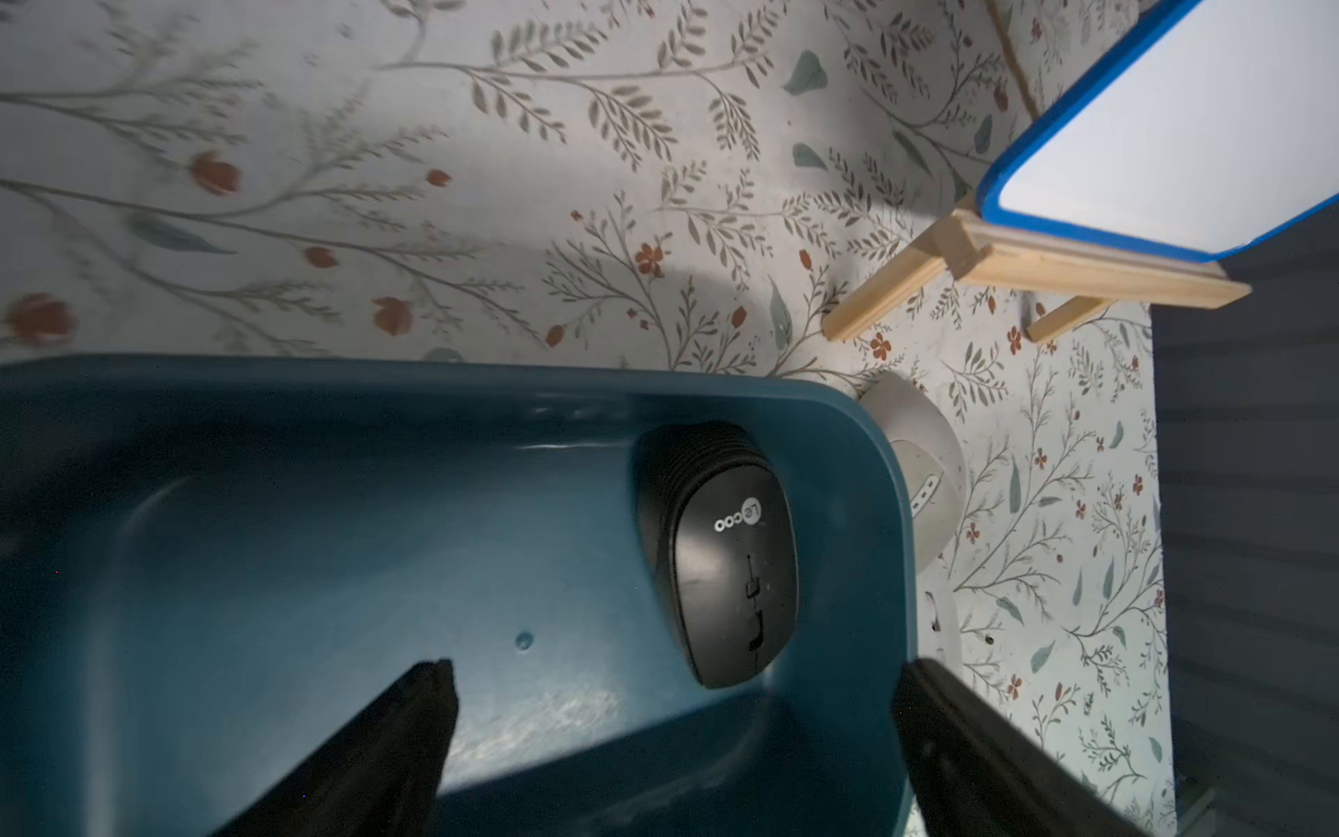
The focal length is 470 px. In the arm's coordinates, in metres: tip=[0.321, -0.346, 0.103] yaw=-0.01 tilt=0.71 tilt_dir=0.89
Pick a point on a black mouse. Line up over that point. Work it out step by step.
Black mouse: at (713, 513)
Where the gripper would land: (559, 580)
Error right in the image ~ 0.046 m
Error up in the image ~ 0.023 m
Image right, in the arm's axes = (cos(yaw), sin(yaw)) = (cos(-0.01), sin(-0.01)) = (1.000, -0.010)
Image up, in the arm's axes = (-sin(yaw), cos(yaw)) = (0.010, 1.000)
Move = error right * image right + error up * image up = 0.046 * (1.000, -0.010) + 0.023 * (0.010, 1.000) = (0.046, 0.023) m
Target = tip + move = (0.321, -0.346) + (0.046, 0.023) = (0.367, -0.323) m
Distance to move = sqrt(0.046**2 + 0.023**2) = 0.051 m
Already lined up (within 0.02 m)? 0.051 >= 0.02, so no
